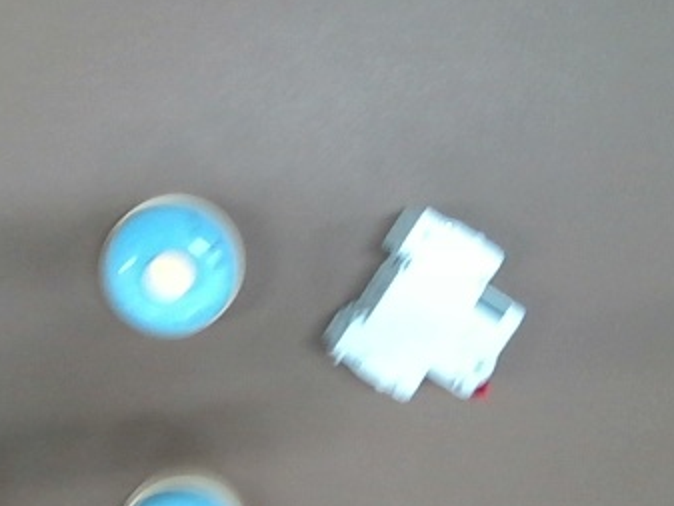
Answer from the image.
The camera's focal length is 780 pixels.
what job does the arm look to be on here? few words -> Probably picking or sorting small parts
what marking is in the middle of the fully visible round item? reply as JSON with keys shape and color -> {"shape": "round spot", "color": "cream white"}
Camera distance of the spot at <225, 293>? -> approx. 13.6 in
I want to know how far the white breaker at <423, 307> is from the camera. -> approx. 13.8 in
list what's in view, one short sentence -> A white stepped block that looks like a circuit breaker, a round blue item with a pale centre, and part of another blue round item, all on a grey-brown surface.
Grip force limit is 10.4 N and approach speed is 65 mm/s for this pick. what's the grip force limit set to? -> The grip force limit is 10.4 N.
